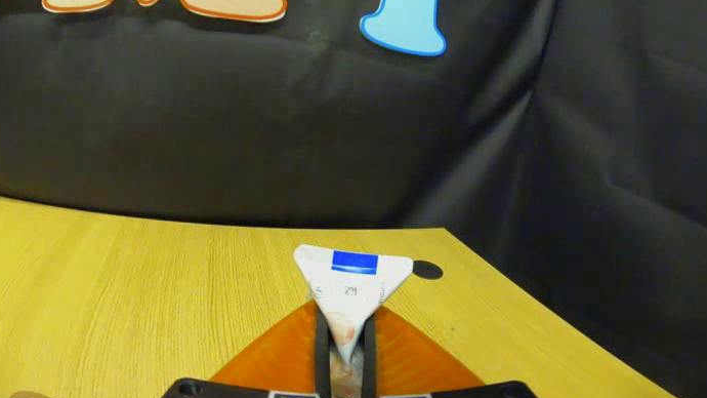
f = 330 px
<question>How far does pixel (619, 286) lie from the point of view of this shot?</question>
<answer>about 48.2cm</answer>
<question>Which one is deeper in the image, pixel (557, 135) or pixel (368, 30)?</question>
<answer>pixel (557, 135)</answer>
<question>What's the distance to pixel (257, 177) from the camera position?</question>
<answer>about 45.4cm</answer>
